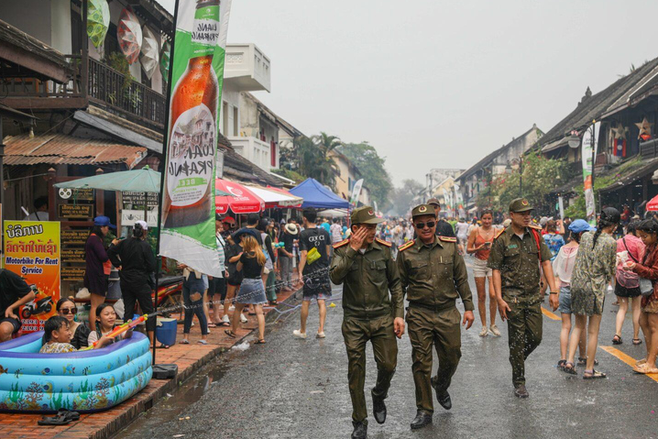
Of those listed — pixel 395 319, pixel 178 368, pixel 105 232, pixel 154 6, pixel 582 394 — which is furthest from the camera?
pixel 154 6

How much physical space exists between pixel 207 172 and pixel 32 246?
273cm

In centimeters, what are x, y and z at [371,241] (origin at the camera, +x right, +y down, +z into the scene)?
(35, 18, 540)

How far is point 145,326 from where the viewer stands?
29.6 feet

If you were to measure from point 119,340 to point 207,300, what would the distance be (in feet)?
14.7

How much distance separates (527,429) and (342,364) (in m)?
3.22

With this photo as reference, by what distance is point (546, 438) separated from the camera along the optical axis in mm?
5116

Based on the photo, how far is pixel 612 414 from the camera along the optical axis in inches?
225

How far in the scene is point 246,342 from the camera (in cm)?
998

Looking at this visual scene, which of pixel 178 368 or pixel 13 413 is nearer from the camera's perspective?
pixel 13 413

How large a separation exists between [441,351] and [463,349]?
11.1ft

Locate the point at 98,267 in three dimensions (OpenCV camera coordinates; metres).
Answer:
(-3.28, 0.68, 9.41)

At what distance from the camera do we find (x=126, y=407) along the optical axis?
611 centimetres

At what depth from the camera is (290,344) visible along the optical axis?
978 cm

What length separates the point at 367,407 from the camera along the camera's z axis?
618cm

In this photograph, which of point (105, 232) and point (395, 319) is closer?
point (395, 319)

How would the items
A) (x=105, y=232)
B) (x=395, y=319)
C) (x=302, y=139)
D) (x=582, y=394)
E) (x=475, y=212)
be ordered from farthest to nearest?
(x=475, y=212)
(x=302, y=139)
(x=105, y=232)
(x=582, y=394)
(x=395, y=319)

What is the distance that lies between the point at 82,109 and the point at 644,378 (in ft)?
35.0

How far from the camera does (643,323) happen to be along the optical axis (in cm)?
774

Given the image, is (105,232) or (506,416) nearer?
(506,416)

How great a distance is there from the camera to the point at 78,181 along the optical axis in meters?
10.8

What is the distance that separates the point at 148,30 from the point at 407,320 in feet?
45.9

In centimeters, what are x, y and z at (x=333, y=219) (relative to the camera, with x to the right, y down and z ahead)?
(28, 0, 4506)
